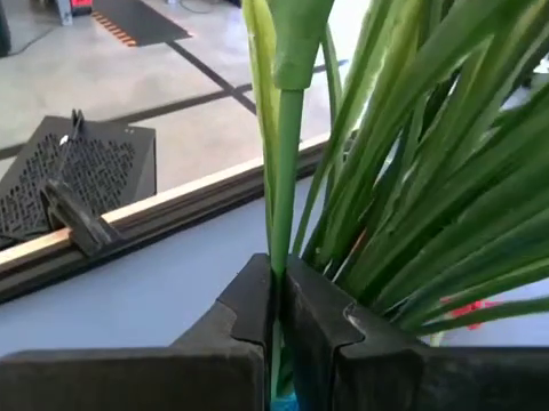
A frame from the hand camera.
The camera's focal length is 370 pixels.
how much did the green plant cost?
can't tell from the photo
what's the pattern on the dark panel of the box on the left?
rows of small perforations
what depth is the green stem located at (275, 230) at
(Unit: mm)
Depth: 97 millimetres.
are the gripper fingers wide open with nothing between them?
no, they're closed on a green stem
For this image, determine the depth of the spot at pixel (100, 353). (Unit: mm)
34 millimetres.
